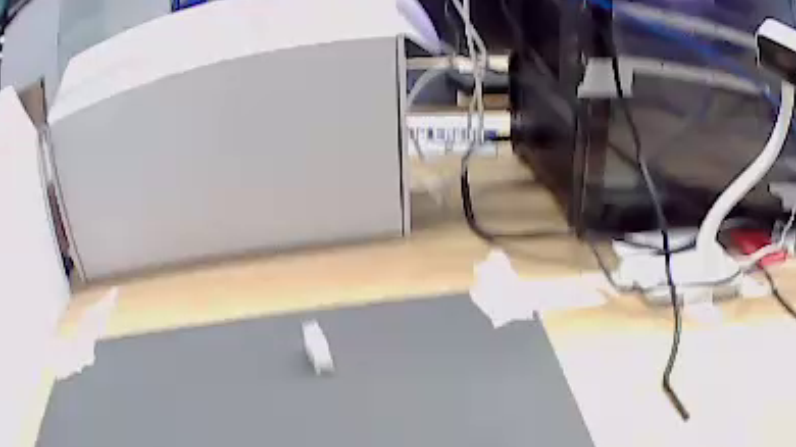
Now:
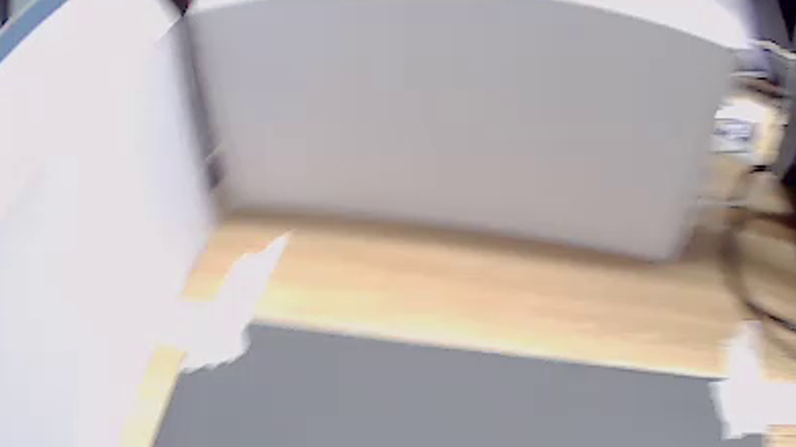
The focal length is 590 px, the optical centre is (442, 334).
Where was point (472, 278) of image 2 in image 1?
[253, 276]
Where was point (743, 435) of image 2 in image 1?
[510, 322]
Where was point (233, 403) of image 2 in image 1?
[93, 390]
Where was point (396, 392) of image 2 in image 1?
[203, 354]
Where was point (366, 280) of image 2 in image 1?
[178, 296]
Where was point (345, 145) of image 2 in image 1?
[155, 198]
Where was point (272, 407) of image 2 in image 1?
[118, 385]
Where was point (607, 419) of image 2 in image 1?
[369, 335]
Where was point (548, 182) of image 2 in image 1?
[296, 186]
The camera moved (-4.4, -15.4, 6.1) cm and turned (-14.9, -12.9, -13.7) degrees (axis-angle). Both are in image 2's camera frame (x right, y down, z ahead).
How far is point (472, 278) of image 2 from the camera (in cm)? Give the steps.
In image 1: (253, 276)
Lens distortion: too large to triangulate
Depth by eye ≈ 39.2 cm
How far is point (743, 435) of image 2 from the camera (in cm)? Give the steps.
In image 1: (510, 322)
Lens distortion: too large to triangulate
Depth by eye ≈ 31.5 cm
